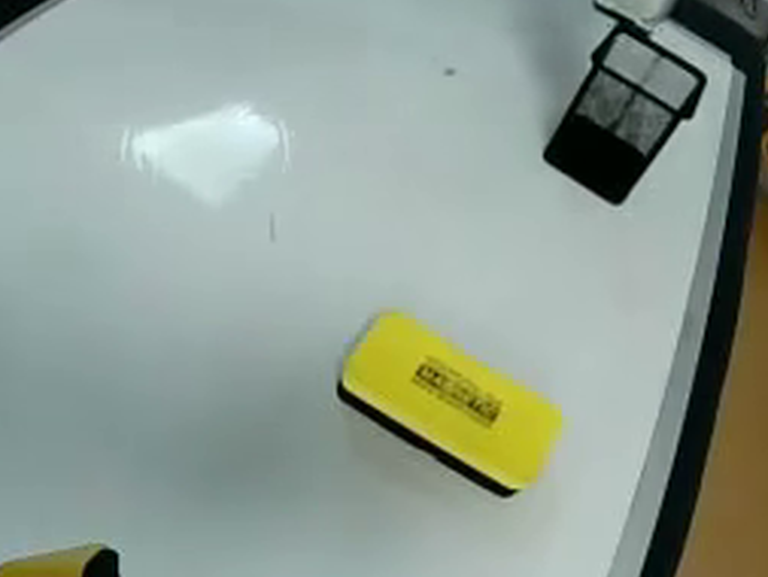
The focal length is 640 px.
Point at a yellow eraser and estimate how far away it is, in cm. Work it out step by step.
Location: (408, 378)
Endpoints: (356, 348), (544, 460)
Size in pixels = √((544 − 356)² + (460 − 348)²) = 219 px
Real size ≈ 10.8 cm
Distance = focal length × real size ÷ size in pixels = 640 × 10.8 ÷ 219 = 31.6 cm
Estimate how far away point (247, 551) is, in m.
0.26
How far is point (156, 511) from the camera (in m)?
0.26
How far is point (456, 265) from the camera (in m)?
0.39
